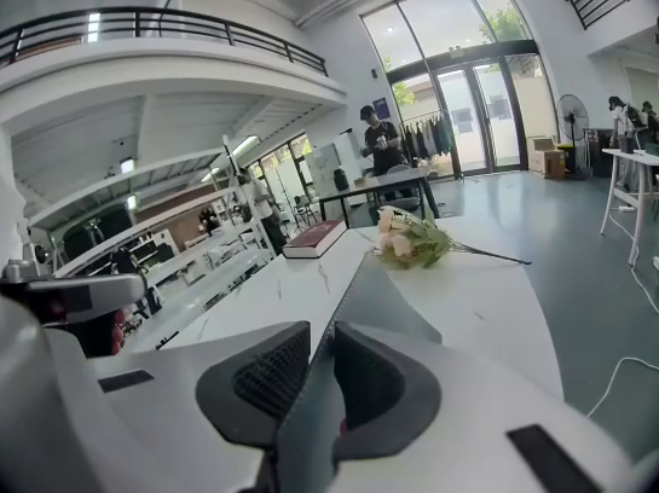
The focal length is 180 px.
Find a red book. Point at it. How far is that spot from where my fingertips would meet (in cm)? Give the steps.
Where the fingertips would meet: pixel (312, 318), depth ≈ 10.7 cm
Red book: pixel (319, 237), depth ≈ 60.8 cm
Forward = object depth - fingertip depth = 60.8 - 10.7 = 50.1 cm
Right of the fingertips ≈ -0.6 cm
Down from the fingertips ≈ -3.5 cm
Distance = √(forward² + right² + down²) = √(50.1² + (-0.6)² + (-3.5)²) = 50.2 cm
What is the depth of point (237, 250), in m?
2.55
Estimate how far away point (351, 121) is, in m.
4.00
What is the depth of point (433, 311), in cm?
24.5
